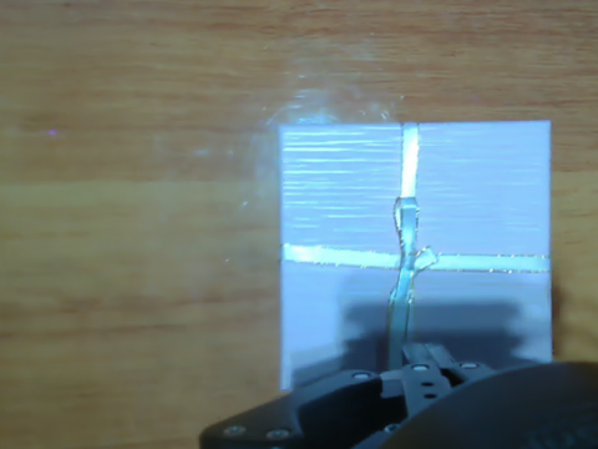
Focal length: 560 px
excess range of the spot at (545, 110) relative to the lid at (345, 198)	0.068m
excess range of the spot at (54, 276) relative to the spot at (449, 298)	0.089m
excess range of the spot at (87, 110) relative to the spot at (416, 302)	0.086m
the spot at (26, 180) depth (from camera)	0.397m
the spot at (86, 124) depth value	0.395m
